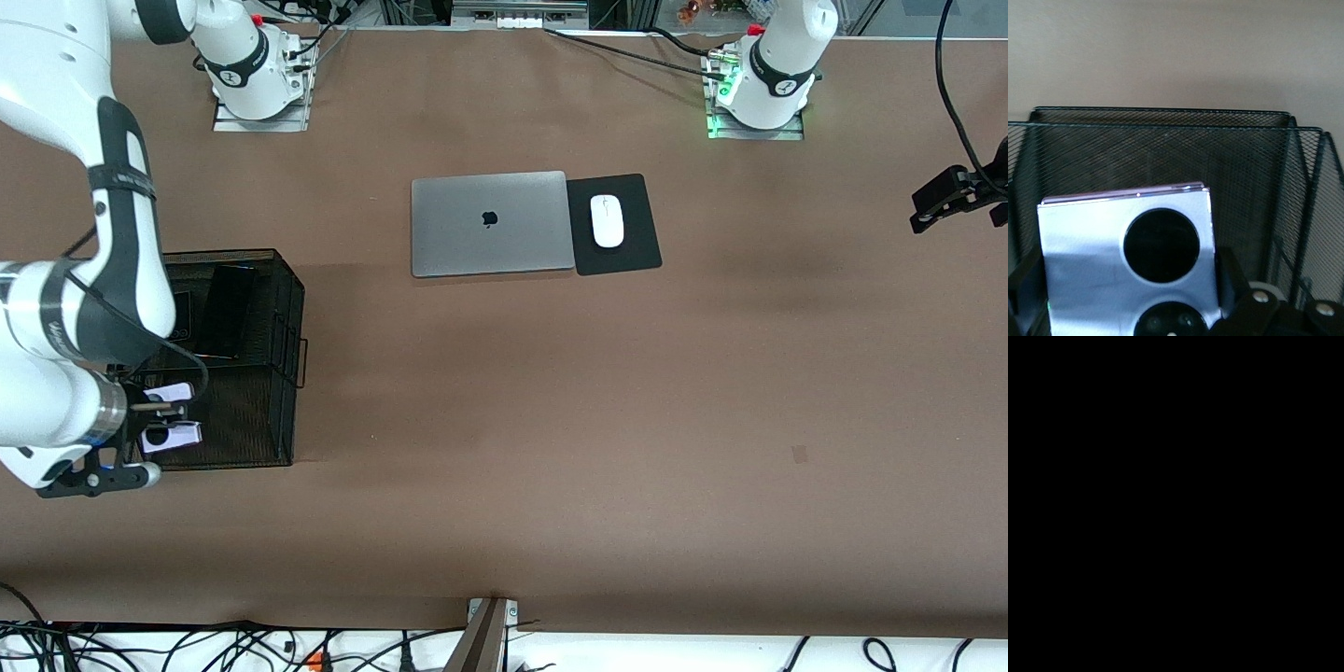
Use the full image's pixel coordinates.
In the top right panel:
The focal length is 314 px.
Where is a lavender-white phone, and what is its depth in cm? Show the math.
Pixel: (1127, 259)
Edge pixels: (1046, 273), (1214, 256)
Span in the image = √((1214 - 1046)² + (273 - 256)²) = 169 px
Physical span ≈ 7.4 cm
Depth = focal length · physical span / span in the image = 314 · 7.4 / 169 = 13.7 cm
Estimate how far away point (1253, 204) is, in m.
0.322
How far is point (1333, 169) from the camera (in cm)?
22.1
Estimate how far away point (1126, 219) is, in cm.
13.5
